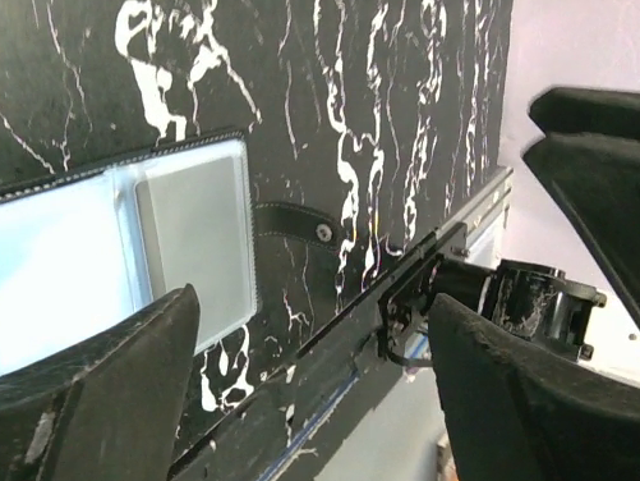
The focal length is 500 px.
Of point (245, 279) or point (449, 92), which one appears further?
point (449, 92)

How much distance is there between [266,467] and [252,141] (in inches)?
8.65

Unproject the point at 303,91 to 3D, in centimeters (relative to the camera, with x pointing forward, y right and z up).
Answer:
(28.5, -0.9, 8.5)

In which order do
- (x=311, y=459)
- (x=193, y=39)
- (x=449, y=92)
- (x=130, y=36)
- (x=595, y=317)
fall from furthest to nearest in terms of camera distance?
1. (x=449, y=92)
2. (x=595, y=317)
3. (x=311, y=459)
4. (x=193, y=39)
5. (x=130, y=36)

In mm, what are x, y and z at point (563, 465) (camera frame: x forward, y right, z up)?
(69, 34, -31)

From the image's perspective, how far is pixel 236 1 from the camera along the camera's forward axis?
0.752ft

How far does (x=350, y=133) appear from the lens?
337 millimetres

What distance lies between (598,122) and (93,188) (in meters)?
0.186

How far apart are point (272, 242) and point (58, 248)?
13.6cm

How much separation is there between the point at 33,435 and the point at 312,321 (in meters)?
0.284

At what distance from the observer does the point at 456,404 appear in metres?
0.122

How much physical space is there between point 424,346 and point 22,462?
50.2cm

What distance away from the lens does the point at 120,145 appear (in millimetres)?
194

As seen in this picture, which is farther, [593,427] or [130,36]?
[130,36]

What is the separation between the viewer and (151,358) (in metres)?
0.112

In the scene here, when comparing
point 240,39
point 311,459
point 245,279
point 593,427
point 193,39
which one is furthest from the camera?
point 311,459

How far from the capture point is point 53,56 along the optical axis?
0.543ft

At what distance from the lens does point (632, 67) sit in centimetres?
58.0

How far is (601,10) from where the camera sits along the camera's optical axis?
57.6cm

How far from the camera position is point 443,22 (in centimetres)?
42.9

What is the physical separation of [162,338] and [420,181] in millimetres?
368

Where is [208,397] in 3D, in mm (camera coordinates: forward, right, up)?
(270, -60, -84)

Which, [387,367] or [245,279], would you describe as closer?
[245,279]
